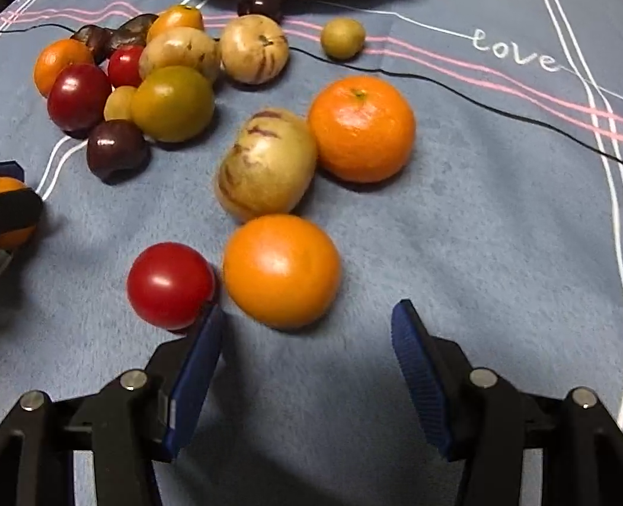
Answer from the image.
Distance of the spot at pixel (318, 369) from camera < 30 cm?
Yes.
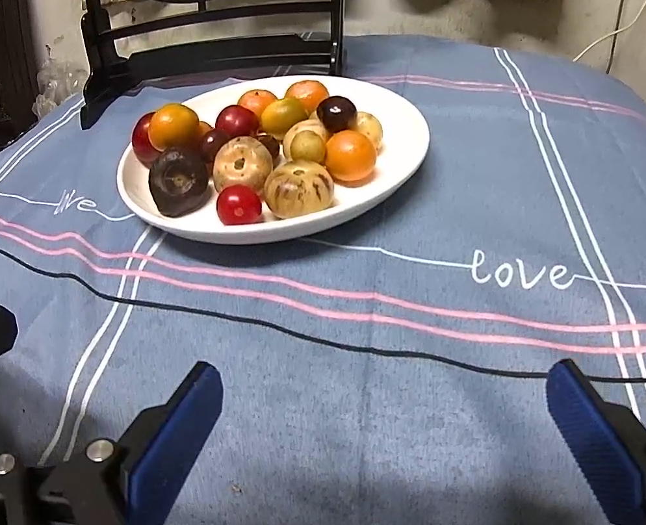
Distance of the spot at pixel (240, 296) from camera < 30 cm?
Yes.
